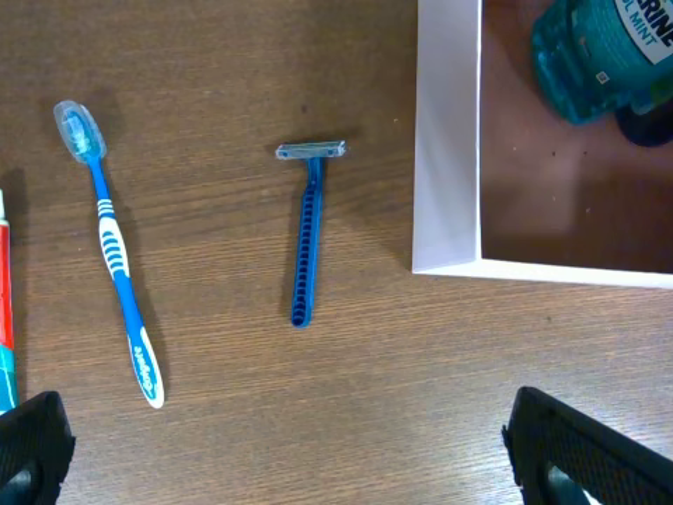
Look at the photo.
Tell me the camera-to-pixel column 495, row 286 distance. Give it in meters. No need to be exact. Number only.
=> 0.30
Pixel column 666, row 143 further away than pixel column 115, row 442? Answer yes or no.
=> yes
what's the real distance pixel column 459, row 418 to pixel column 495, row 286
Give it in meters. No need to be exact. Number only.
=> 0.09
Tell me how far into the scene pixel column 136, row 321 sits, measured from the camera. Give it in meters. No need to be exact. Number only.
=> 0.26
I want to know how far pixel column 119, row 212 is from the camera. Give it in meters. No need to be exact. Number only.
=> 0.27
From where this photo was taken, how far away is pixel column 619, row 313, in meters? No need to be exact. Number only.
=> 0.31
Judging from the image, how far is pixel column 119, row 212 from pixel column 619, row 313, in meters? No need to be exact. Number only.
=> 0.33
